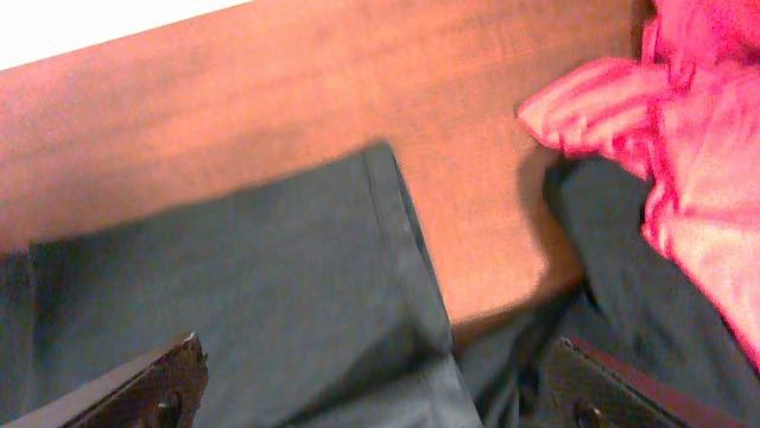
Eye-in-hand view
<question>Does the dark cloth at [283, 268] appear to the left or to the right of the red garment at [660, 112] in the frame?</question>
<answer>left</answer>
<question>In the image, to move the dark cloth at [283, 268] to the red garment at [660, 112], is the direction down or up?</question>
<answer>up</answer>
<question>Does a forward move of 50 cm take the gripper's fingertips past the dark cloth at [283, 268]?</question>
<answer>Yes</answer>
